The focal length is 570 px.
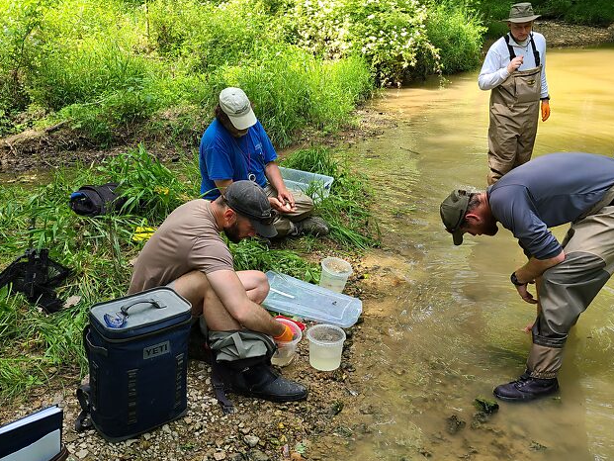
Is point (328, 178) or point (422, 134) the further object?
point (422, 134)

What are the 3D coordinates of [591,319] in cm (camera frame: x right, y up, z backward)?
(196, -61, -400)

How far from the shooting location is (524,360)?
11.7 ft

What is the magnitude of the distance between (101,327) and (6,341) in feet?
4.17

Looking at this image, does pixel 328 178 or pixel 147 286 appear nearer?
pixel 147 286

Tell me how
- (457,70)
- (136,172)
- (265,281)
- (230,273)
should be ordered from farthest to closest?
(457,70) > (136,172) > (265,281) > (230,273)

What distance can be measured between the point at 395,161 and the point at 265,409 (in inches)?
187

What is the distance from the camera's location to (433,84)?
1202 cm

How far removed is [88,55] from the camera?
792 cm

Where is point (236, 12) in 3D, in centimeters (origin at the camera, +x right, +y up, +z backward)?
(-128, 395, -1022)

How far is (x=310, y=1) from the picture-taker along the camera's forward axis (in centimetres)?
1068

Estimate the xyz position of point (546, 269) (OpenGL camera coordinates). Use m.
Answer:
(1.31, -0.22, -3.17)

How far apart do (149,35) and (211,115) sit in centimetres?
335

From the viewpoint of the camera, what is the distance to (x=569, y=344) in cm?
373

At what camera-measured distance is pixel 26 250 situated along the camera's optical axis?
13.2ft

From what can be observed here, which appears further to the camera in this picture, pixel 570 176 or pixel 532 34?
pixel 532 34

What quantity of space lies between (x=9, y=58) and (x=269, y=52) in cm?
378

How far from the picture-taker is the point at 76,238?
4.19 m

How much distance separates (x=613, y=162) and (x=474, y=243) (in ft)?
6.38

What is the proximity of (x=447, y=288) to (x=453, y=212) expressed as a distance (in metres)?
1.29

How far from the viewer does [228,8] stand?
10483 millimetres

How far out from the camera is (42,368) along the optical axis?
9.95ft

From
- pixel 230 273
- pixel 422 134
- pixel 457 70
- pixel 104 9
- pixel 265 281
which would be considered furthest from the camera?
pixel 457 70
